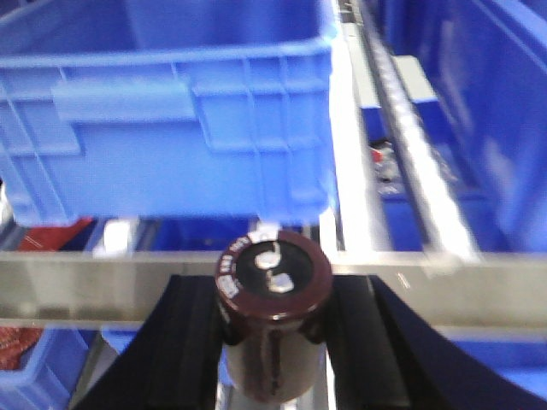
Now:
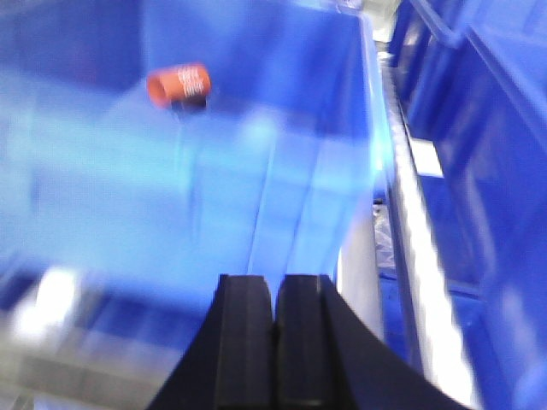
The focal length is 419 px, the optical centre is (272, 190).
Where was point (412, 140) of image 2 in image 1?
[395, 58]
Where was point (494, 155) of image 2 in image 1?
[458, 39]
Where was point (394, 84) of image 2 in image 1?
[371, 13]
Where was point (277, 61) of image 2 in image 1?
[254, 16]
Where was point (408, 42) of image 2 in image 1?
out of view
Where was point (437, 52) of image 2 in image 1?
out of view
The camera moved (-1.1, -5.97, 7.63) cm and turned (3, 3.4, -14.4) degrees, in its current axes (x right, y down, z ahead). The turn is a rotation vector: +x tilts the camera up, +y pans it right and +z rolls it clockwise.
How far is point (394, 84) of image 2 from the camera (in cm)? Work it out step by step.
In image 1: (371, 13)
Lens distortion: small
Corrected for the turn = (371, 13) rotated by (-3, -3.4, 14.4) degrees = (380, 66)
Disparity in y = 66 - 84 = -18 px
Pixels from centre = 66 - 190 = -124 px
Depth = (focal length × move down - pixels from centre × move ahead) / disparity = (419 × (-5.97) - (-124) × 7.63) / (-18) = (-2501.43 - (-946.12)) / (-18) = -1555.31 / (-18) = 86.4 cm
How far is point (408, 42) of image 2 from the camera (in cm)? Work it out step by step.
In image 1: out of view, so can't triangulate
Depth by eye ≈ 85.1 cm
